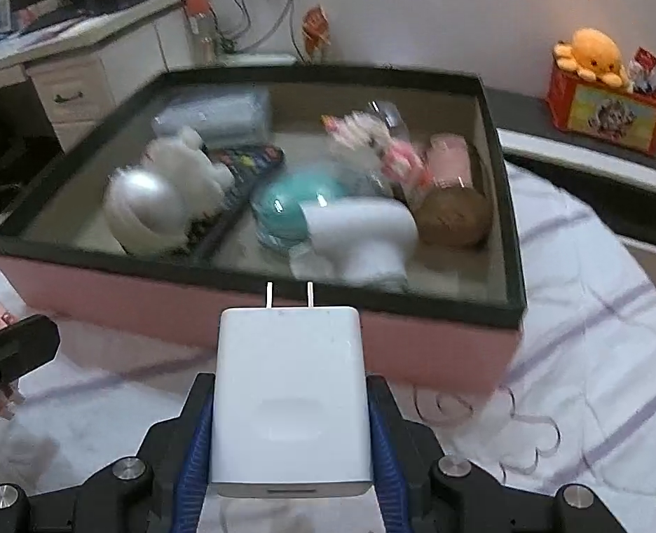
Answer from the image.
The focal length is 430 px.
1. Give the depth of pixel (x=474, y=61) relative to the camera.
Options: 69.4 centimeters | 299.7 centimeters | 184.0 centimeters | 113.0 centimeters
113.0 centimeters
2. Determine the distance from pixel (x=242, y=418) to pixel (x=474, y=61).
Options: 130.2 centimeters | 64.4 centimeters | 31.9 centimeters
130.2 centimeters
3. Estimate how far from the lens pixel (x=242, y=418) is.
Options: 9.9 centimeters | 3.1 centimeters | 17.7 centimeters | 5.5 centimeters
9.9 centimeters
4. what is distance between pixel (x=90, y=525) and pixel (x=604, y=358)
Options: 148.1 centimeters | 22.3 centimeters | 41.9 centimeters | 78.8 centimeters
22.3 centimeters
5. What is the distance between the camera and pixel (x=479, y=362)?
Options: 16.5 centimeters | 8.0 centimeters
16.5 centimeters
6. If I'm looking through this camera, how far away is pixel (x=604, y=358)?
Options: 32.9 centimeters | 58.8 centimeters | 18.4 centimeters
18.4 centimeters
